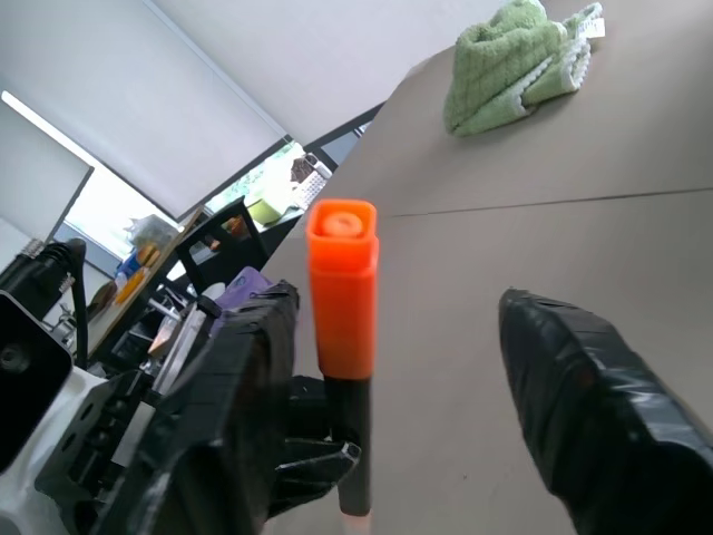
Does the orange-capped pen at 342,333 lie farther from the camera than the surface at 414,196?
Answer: No.
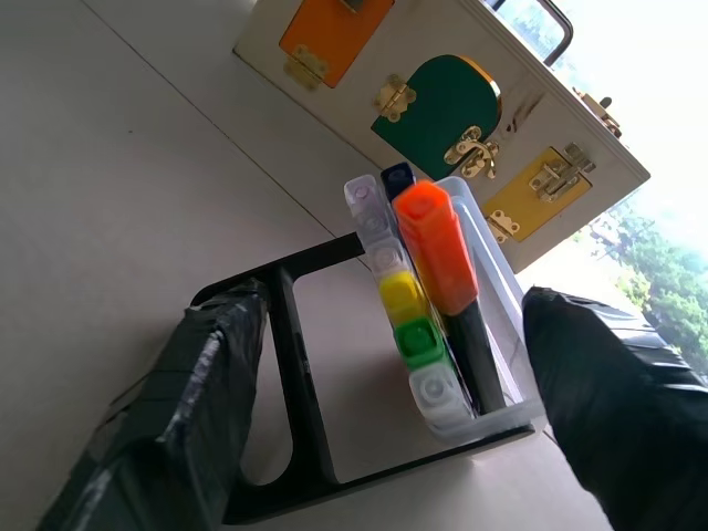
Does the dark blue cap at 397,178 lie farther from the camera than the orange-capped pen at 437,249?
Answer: Yes.
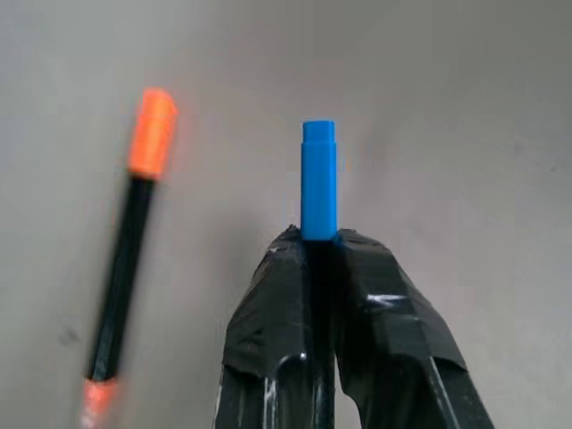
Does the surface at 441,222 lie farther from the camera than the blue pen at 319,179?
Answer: Yes.
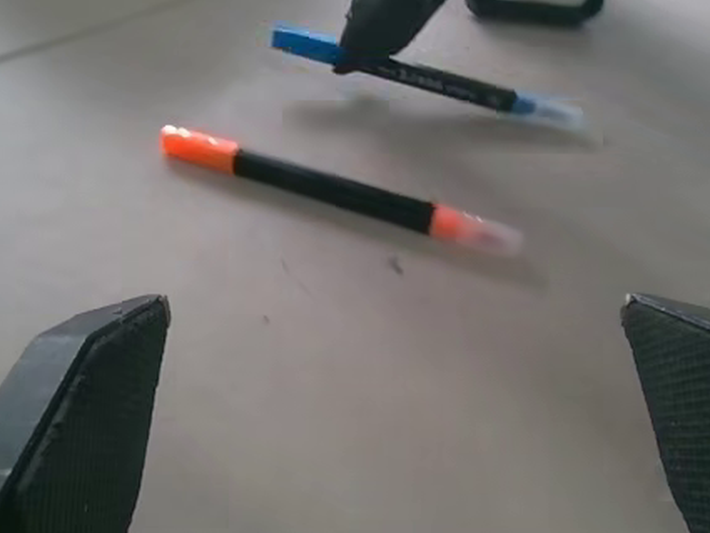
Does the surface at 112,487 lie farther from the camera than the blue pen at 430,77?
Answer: No.
